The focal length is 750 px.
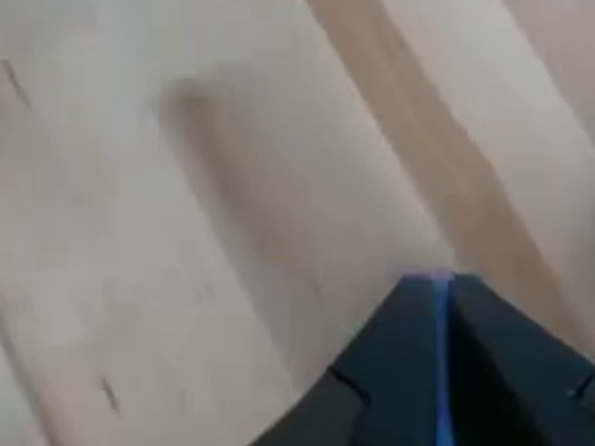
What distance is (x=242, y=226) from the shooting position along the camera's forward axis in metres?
0.159

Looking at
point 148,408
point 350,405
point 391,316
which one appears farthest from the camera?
point 148,408

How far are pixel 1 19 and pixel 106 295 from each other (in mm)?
64

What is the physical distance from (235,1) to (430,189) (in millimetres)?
62

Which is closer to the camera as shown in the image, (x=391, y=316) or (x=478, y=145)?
(x=391, y=316)

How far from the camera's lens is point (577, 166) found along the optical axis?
6.64 inches

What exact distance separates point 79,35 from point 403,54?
7.2cm

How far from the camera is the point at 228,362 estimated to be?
153mm

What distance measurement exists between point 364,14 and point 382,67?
0.014 m

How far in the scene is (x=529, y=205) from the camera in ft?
0.543

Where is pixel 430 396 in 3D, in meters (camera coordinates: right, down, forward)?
(0.013, 0.016, 0.069)

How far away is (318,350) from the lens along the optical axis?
0.155 meters

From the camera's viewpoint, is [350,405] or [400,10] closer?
[350,405]

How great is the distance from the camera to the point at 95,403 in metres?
0.150

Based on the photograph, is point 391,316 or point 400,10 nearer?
point 391,316

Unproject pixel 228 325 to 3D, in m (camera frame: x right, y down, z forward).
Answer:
(-0.013, 0.020, 0.155)

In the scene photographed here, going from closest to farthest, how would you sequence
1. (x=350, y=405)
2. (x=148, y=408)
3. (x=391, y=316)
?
1. (x=350, y=405)
2. (x=391, y=316)
3. (x=148, y=408)

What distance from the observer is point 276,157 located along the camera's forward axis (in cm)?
16.3

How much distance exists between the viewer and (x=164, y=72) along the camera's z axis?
164 mm

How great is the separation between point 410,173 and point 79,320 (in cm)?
7.5

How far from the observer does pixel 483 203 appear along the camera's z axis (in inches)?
6.49

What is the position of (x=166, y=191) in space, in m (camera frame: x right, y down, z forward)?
(-0.027, -0.007, 0.159)

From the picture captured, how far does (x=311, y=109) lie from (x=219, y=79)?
0.021m
